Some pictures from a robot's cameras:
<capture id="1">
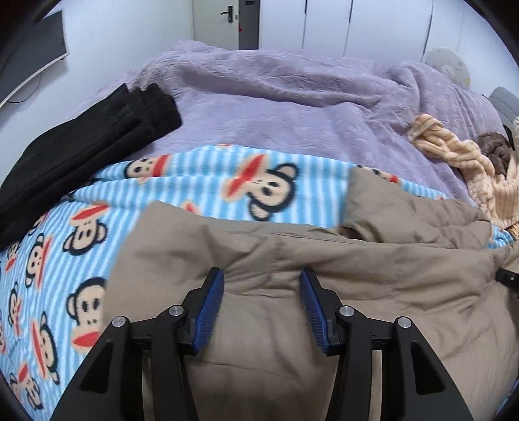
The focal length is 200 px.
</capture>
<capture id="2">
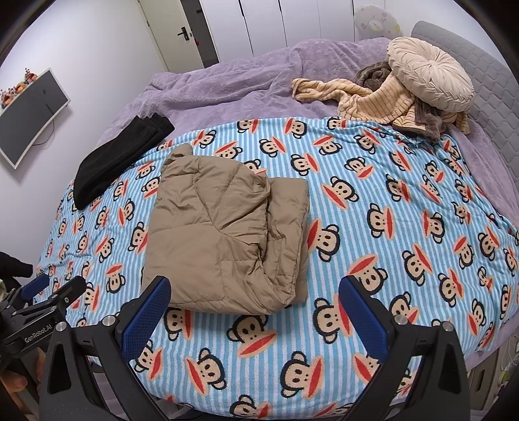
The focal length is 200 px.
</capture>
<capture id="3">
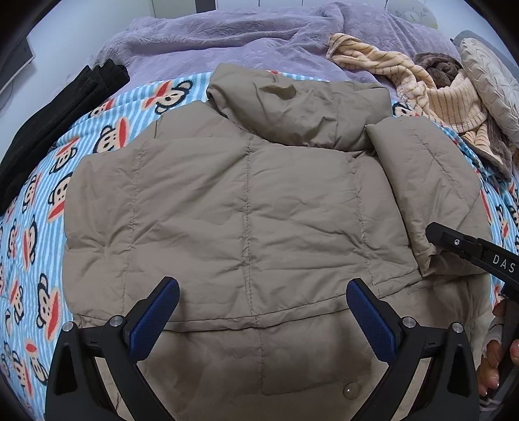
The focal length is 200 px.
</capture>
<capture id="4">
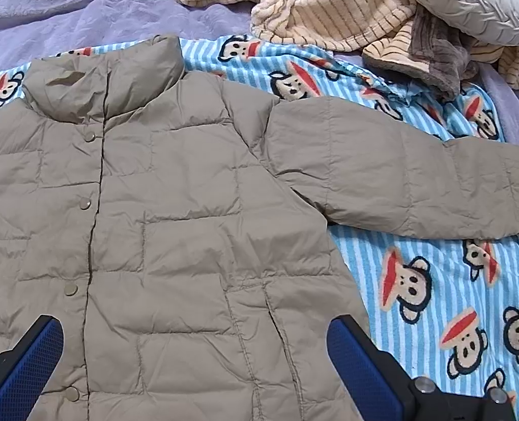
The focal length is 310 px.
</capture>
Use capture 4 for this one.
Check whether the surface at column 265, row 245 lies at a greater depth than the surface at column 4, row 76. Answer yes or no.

No.

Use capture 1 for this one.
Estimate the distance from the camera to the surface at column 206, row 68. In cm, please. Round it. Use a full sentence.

In camera coordinates, the surface at column 206, row 68 has a depth of 33 cm.

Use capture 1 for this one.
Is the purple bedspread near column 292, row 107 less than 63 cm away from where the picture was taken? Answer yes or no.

Yes.

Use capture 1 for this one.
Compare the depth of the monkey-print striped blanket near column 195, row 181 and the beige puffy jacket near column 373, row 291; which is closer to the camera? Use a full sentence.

When the monkey-print striped blanket near column 195, row 181 and the beige puffy jacket near column 373, row 291 are compared by distance to the camera, the closer is the beige puffy jacket.

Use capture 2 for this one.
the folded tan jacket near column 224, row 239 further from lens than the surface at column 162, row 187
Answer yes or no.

No.

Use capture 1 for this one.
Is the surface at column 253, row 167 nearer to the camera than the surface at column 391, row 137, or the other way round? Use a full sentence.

From the camera's viewpoint, the closer of the surface at column 391, row 137 and the surface at column 253, row 167 is the surface at column 253, row 167.

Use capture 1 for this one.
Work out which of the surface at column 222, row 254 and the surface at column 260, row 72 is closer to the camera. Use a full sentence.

Comparing how far the surface at column 222, row 254 and the surface at column 260, row 72 are from the camera, the nearer is the surface at column 222, row 254.

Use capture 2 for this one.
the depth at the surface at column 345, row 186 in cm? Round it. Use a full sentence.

From the lens, the surface at column 345, row 186 is about 42 cm away.

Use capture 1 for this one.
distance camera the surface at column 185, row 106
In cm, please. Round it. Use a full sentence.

From where the picture was taken, the surface at column 185, row 106 is about 34 cm away.

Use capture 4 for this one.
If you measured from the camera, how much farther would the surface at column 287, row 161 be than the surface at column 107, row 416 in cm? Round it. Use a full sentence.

The surface at column 287, row 161 sits deeper in the scene than the surface at column 107, row 416, by 13 cm.

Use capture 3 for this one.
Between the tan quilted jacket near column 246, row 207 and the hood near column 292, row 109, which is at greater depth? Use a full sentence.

When the tan quilted jacket near column 246, row 207 and the hood near column 292, row 109 are compared by camera distance, the farther is the hood.

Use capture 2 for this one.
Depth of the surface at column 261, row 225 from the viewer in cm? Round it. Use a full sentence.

The surface at column 261, row 225 sits 30 cm from the camera.

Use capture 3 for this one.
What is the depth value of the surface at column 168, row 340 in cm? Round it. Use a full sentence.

Looking through the camera, the surface at column 168, row 340 is about 12 cm away.

